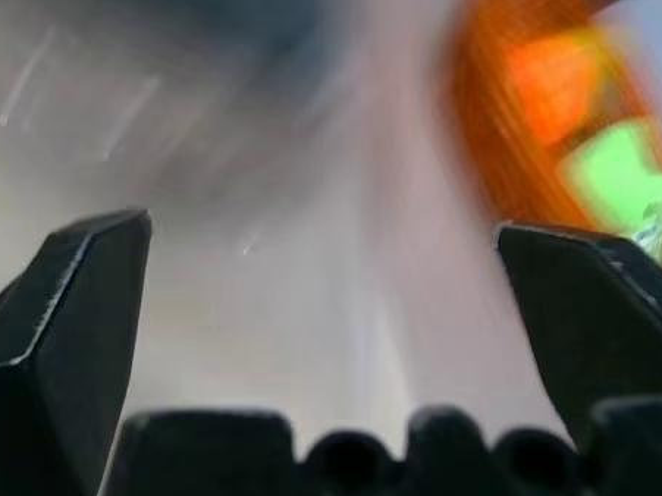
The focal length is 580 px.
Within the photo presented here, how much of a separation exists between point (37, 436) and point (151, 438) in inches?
0.69

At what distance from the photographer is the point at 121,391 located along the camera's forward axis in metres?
0.080

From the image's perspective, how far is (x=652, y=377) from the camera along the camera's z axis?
0.069 metres

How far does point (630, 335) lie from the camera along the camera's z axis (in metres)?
0.072

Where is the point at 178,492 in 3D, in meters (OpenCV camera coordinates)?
(-0.013, 0.020, 0.048)

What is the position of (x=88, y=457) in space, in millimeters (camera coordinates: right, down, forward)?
(-29, 25, 68)

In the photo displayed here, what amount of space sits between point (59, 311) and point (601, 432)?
5.6 centimetres

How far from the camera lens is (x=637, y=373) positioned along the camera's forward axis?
0.071m

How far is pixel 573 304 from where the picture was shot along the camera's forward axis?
0.084m

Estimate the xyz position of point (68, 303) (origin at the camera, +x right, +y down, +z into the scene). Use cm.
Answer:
(-3.0, 0.6, 6.4)

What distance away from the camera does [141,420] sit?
0.176 feet

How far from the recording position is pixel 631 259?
0.078m

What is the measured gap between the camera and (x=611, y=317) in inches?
2.95

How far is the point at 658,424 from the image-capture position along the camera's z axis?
0.056 meters
